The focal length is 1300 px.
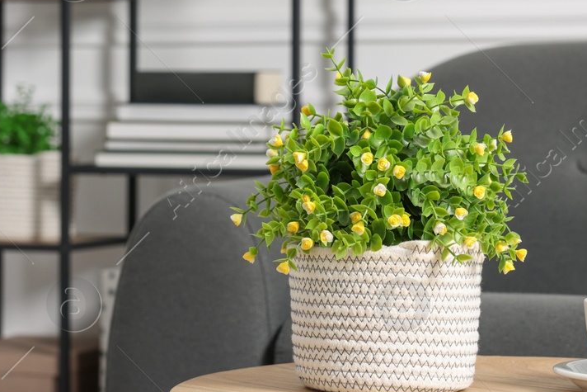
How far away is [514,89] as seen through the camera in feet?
7.53

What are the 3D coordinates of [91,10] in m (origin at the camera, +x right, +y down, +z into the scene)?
(-0.45, -0.42, 2.90)

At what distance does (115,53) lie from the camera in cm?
288

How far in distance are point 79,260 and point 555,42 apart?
1.18 meters

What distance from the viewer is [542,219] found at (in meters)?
2.19

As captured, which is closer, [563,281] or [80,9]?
[563,281]

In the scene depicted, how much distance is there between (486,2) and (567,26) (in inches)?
6.8

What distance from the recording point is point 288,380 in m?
1.16

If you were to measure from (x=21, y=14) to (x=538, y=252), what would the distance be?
137 centimetres

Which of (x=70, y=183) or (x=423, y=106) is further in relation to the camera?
(x=70, y=183)

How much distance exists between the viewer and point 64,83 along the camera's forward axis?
8.29 ft

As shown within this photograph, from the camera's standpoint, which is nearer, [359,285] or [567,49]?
[359,285]

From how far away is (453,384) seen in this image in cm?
108

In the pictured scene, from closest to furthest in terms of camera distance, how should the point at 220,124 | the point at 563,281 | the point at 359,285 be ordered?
the point at 359,285 → the point at 563,281 → the point at 220,124

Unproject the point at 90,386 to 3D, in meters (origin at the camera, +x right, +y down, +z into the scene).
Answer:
(-0.41, 0.39, 2.65)

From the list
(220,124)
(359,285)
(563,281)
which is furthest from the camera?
(220,124)

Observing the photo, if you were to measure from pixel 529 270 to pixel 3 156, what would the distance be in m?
1.12

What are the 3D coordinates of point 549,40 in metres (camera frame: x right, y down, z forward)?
(0.51, -0.31, 2.63)

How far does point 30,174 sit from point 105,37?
0.40 meters

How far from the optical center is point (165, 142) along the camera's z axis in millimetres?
2581

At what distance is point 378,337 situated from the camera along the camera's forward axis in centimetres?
105

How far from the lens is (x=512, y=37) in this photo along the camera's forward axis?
2.65m

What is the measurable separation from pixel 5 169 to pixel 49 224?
0.15 m
